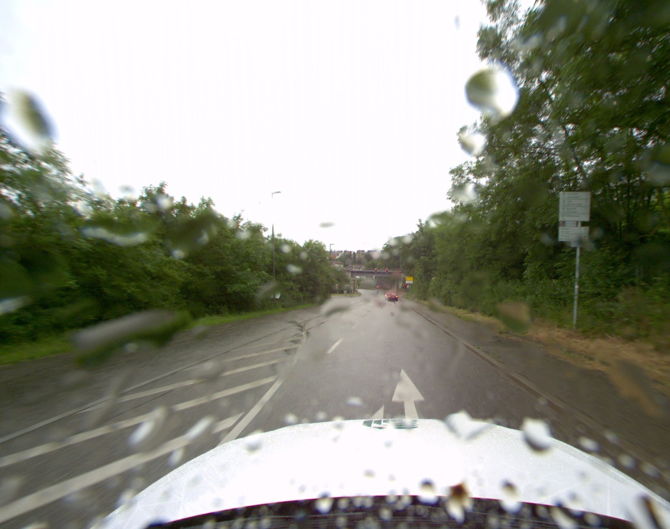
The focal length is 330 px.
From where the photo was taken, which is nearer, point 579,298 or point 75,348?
point 579,298

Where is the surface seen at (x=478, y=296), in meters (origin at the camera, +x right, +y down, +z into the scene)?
(8.55, 1.85, 18.60)

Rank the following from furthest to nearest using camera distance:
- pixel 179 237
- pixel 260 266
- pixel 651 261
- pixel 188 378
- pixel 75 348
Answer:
pixel 260 266
pixel 179 237
pixel 651 261
pixel 75 348
pixel 188 378

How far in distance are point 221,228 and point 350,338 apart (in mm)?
14187

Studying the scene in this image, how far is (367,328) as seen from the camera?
44.9 ft

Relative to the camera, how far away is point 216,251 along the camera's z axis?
2271 centimetres

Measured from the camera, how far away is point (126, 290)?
1399 cm

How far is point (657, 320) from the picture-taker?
5.86 meters

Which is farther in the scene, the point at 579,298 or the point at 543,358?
the point at 579,298

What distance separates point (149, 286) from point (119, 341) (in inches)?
155

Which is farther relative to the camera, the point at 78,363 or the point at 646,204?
the point at 646,204

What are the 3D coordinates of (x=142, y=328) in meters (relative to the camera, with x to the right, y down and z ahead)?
(-7.77, 2.67, 15.01)

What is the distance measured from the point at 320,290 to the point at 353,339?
1491 inches

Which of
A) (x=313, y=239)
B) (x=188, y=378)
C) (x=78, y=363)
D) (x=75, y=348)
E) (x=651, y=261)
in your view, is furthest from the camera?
(x=313, y=239)

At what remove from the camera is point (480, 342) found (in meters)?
8.68

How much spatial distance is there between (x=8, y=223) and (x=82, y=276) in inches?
146

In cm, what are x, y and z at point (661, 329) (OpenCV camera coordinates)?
(639, 123, 558)

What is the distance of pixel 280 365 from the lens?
24.0ft

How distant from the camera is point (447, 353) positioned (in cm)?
777

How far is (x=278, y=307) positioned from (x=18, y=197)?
20.0 meters

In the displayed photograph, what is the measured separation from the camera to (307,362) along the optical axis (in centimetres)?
737

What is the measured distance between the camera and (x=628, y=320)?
6.64 metres

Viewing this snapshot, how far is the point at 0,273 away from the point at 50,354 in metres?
3.83
